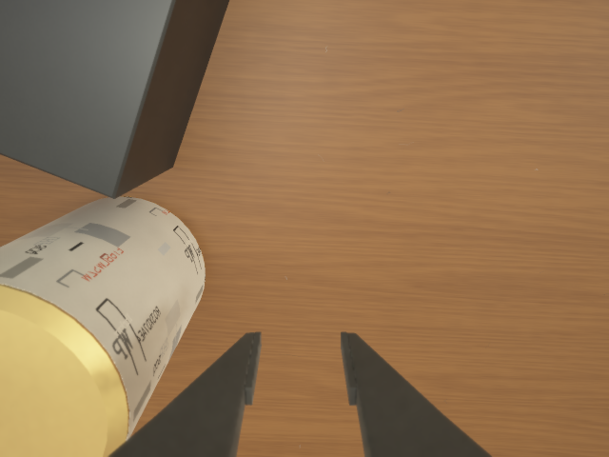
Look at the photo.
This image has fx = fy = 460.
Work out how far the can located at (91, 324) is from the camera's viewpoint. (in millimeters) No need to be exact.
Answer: 122
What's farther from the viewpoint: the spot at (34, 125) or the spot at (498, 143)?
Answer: spot at (498, 143)
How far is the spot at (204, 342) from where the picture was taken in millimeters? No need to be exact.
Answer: 239
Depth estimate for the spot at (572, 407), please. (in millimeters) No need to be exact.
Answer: 250
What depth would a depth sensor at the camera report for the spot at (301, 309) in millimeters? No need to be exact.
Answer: 234
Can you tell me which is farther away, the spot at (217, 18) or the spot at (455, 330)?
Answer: spot at (455, 330)
